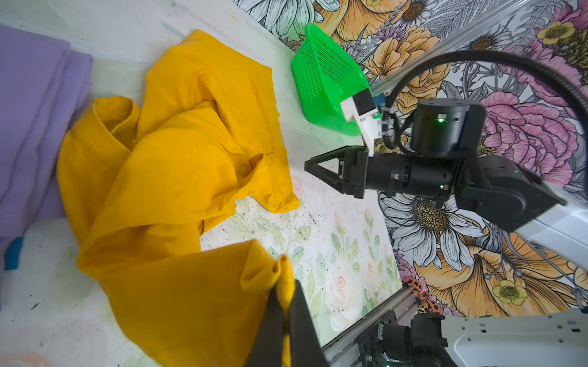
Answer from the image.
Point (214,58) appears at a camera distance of 0.377m.
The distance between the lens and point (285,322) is 0.072m.
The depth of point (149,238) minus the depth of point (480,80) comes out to -0.472m.
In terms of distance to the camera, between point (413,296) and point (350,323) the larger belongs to point (413,296).
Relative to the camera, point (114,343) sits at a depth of 0.191m.
